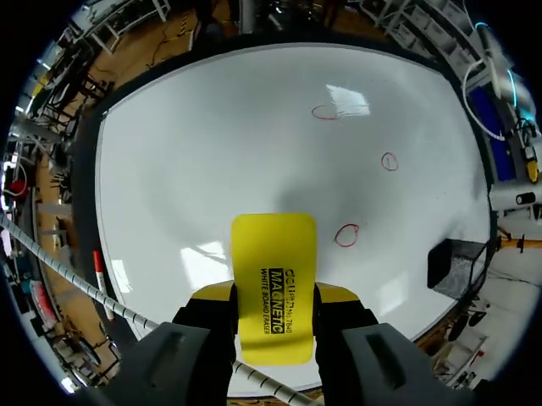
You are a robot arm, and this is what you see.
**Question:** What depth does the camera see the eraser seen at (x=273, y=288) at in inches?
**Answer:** I'd say 3 inches.

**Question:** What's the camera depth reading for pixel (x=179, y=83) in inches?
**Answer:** 8 inches or so.

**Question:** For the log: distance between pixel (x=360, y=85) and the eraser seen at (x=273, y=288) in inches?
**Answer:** Roughly 12 inches.

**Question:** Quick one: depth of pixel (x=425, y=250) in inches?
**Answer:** 8 inches, roughly.

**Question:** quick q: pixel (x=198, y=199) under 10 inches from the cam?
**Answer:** Yes.

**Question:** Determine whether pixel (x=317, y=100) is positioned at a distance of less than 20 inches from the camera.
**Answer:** Yes.

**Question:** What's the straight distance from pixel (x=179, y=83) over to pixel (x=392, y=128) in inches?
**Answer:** About 13 inches apart.

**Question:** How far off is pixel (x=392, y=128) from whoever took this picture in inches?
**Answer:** About 8 inches from the camera.

